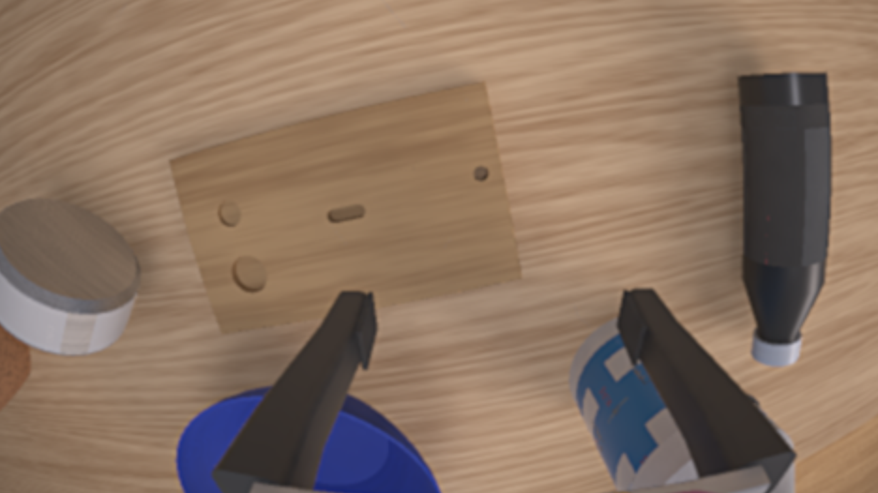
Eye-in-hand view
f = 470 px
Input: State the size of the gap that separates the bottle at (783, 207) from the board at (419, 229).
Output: 11.8 cm
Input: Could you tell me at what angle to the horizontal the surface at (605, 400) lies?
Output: 90°
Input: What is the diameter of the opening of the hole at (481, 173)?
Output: 0.7 cm
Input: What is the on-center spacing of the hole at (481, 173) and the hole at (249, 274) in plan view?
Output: 12.1 cm
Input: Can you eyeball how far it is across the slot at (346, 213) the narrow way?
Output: 0.7 cm
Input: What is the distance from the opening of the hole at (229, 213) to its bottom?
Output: 0.4 cm
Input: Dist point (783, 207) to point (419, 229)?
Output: 17.1 cm
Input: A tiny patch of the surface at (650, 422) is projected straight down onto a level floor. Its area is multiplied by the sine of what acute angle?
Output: 0°
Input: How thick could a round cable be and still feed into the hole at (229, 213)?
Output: 1.3 cm
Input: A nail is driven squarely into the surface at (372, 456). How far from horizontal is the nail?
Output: 90°
